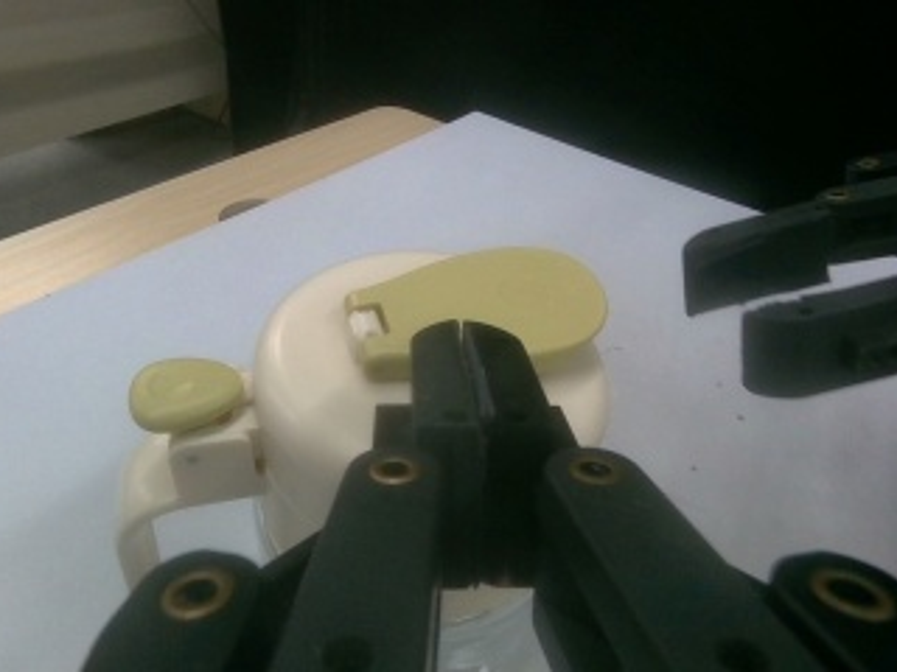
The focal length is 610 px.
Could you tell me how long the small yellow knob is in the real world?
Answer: 22 millimetres
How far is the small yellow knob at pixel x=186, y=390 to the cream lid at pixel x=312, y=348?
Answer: 28 millimetres
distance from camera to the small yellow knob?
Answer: 118 millimetres
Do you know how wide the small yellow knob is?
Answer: 15 millimetres
